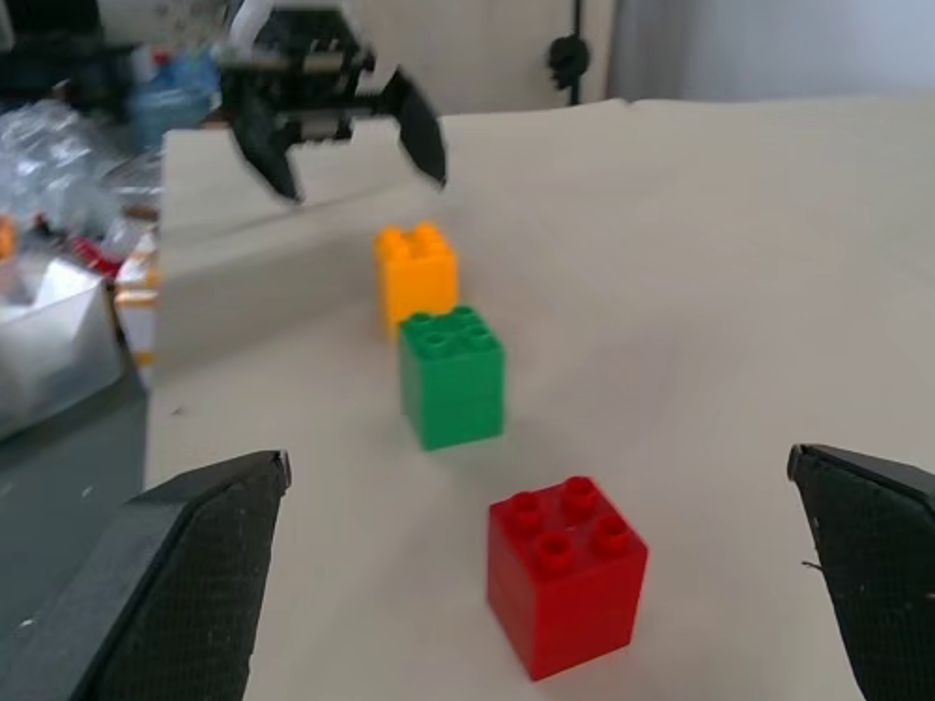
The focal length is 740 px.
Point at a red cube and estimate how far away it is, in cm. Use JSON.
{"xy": [565, 574], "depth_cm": 17.7}
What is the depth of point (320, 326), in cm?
34.3
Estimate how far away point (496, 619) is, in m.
0.213
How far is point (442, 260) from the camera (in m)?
0.318
